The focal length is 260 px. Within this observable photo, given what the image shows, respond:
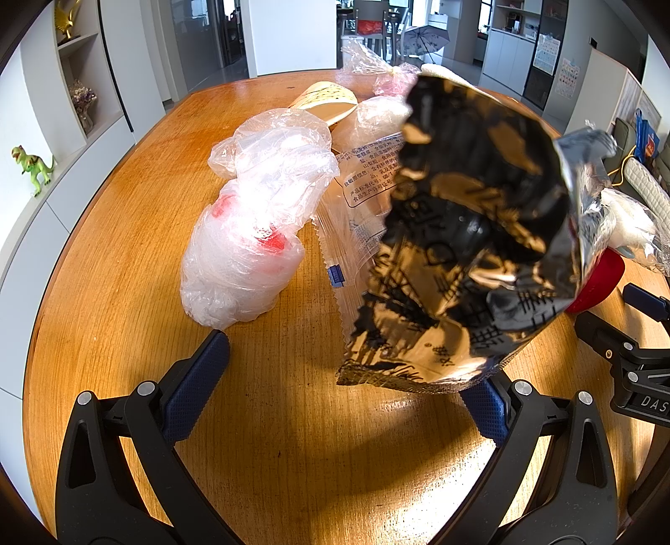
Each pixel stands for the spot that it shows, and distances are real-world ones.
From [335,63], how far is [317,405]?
8.475 feet

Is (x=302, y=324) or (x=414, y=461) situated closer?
(x=414, y=461)

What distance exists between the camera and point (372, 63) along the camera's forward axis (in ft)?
0.635

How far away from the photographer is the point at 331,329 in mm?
110

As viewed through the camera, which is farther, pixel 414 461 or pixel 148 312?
pixel 148 312

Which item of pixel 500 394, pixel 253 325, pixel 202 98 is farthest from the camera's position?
pixel 202 98

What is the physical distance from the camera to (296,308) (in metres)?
0.114

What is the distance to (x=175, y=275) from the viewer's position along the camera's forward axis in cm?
12.4

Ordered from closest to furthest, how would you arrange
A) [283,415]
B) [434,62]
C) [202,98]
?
1. [283,415]
2. [202,98]
3. [434,62]

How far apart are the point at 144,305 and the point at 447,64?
181.44 inches

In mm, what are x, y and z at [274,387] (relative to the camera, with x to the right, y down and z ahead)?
(-25, 48, 94)

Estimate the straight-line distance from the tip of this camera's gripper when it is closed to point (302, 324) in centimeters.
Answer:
2.8

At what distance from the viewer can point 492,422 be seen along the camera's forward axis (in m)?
0.061

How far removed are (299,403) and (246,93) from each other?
374 mm

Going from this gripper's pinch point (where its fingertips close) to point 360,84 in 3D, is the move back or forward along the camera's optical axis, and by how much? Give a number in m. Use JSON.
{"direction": "forward", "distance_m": 0.175}

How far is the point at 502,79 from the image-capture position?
2333 mm

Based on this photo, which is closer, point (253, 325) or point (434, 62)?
point (253, 325)

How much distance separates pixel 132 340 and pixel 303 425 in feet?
0.321

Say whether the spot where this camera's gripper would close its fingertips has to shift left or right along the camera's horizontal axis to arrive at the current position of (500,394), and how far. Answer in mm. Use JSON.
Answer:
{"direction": "right", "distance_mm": 53}

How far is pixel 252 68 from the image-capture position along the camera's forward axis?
1.713 meters

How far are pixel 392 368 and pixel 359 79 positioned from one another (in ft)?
1.363

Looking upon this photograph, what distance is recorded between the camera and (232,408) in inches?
3.50

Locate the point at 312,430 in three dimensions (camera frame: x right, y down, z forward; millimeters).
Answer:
(-9, 62, 85)

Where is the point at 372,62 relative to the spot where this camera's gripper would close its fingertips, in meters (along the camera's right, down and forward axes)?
(0.036, -0.238, 0.062)

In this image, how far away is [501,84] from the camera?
2.425 m

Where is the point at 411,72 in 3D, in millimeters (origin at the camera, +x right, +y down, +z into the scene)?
(74, -192, 190)
